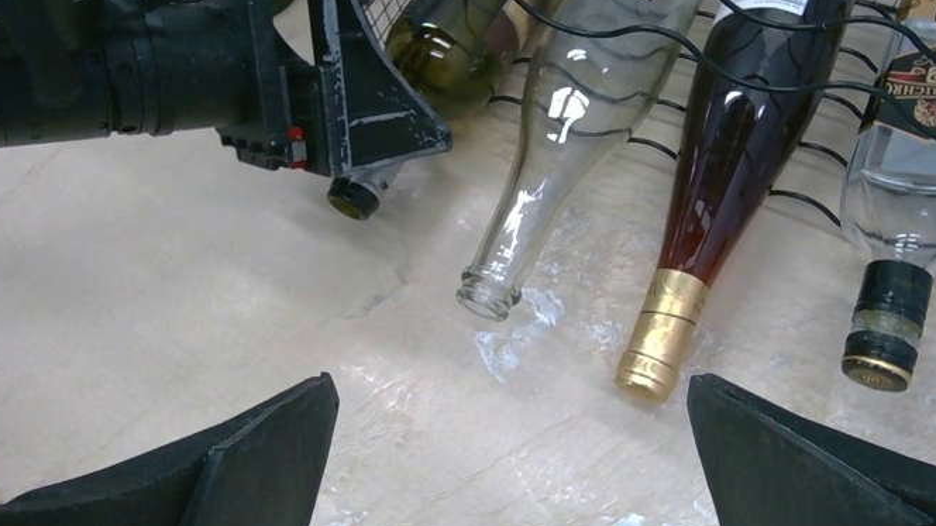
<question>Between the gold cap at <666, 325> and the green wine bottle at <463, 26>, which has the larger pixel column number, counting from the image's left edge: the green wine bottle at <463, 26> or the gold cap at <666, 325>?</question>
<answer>the gold cap</answer>
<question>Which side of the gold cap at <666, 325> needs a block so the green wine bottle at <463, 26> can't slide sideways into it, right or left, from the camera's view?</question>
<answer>left</answer>
